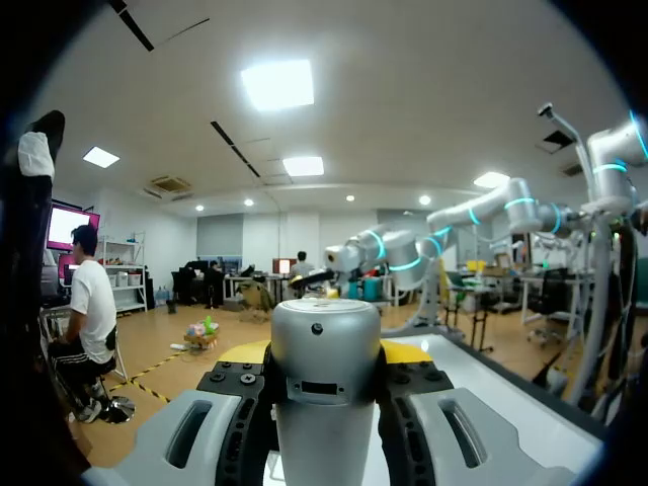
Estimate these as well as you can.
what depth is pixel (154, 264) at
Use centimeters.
Its depth is about 382.2 cm.
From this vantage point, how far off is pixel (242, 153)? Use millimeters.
About 2684 mm from the camera.
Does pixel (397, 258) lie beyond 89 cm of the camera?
no
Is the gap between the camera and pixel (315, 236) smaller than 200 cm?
no
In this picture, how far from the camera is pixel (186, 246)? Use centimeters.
That's 495.9 cm.
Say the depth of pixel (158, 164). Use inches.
Roughly 93.5 in.
